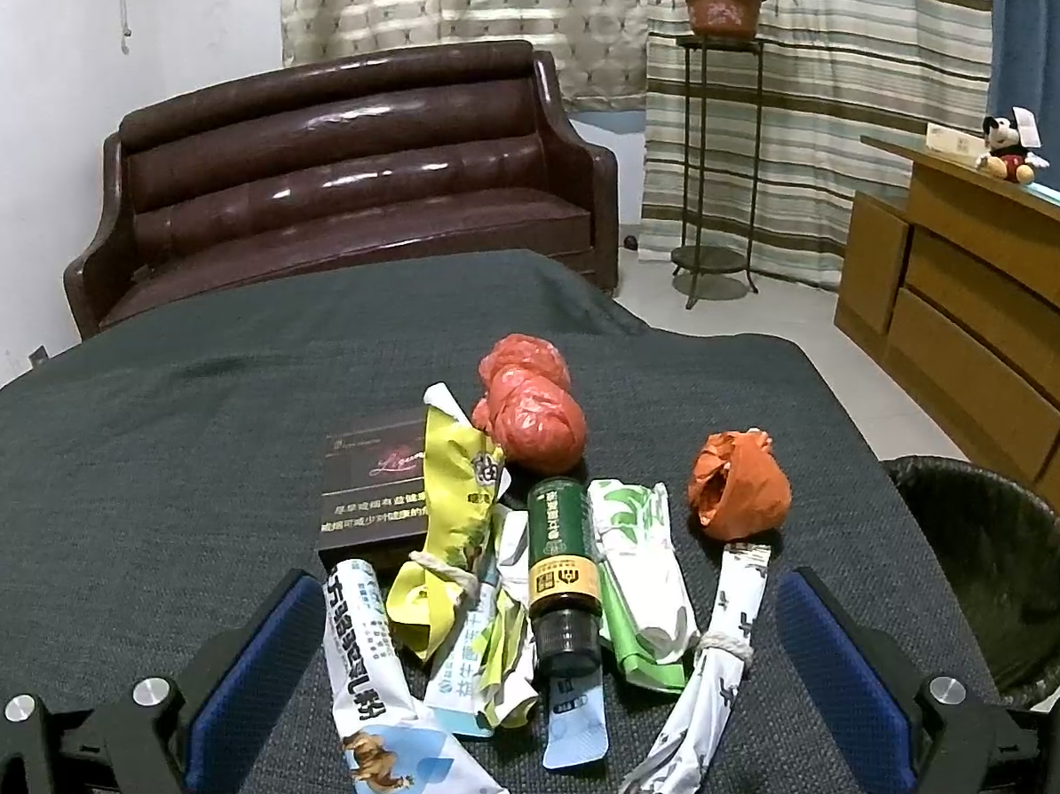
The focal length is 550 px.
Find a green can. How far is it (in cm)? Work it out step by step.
Pixel: (562, 569)
Edges: (529, 577), (598, 576)
Apparent span = √((598 - 529)² + (577 - 576)²) = 69 px
Physical span ≈ 1.9 cm
Depth = focal length × physical span / apparent span = 550 × 1.9 / 69 = 15.1 cm
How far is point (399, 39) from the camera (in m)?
1.757
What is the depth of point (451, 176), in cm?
185.7
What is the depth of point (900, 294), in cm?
127.1
